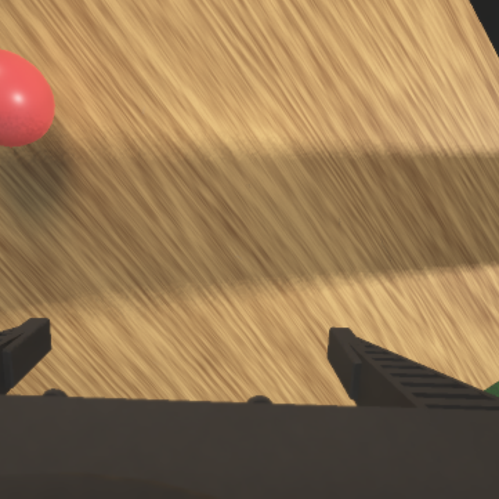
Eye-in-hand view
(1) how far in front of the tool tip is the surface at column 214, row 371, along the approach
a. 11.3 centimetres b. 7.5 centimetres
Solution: b.
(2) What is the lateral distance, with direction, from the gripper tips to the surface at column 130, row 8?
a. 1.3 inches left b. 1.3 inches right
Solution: a.
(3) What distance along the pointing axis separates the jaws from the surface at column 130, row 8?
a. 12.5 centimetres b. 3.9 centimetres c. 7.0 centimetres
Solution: c.
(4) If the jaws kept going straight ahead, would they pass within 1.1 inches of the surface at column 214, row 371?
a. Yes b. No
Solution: b.
